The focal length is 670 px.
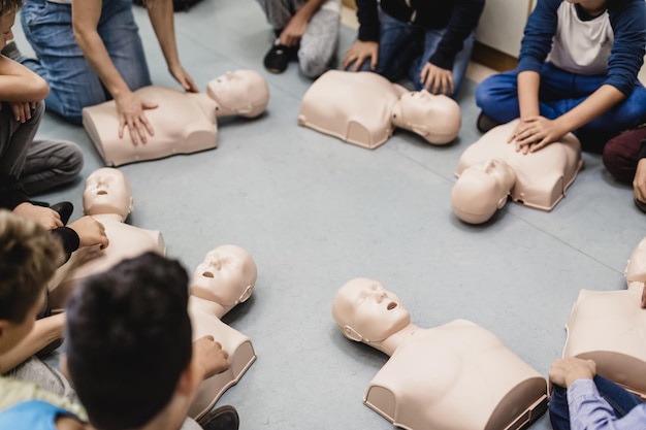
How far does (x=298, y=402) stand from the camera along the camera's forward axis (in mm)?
1236

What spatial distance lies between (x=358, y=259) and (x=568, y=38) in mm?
831

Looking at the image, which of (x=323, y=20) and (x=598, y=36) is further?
(x=323, y=20)

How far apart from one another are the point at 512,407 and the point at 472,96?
48.2 inches

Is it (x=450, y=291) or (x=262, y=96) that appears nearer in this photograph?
(x=450, y=291)

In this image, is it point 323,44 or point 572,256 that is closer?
point 572,256

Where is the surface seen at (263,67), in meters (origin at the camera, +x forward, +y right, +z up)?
(2.28, -0.20, 0.50)

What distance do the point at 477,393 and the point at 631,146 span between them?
881 mm

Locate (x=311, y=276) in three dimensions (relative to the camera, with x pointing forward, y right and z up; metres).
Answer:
(1.50, -0.03, -0.14)

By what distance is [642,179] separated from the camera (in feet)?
5.19

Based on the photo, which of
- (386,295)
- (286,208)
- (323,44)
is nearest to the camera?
(386,295)

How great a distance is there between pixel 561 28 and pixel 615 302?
84cm

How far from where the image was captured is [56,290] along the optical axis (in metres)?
1.33

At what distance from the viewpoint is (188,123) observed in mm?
1825

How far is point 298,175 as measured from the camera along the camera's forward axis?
179 centimetres

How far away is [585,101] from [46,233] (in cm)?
134

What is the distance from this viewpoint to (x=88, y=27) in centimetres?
170

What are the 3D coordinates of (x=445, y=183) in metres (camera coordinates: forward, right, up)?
(1.75, 0.32, 0.08)

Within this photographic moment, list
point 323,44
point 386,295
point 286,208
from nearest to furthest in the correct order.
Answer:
point 386,295, point 286,208, point 323,44

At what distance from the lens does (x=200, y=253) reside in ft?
5.11

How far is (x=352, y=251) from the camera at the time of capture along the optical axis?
156 centimetres

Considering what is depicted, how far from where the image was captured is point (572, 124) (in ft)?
5.44

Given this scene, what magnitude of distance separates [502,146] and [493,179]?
0.56ft
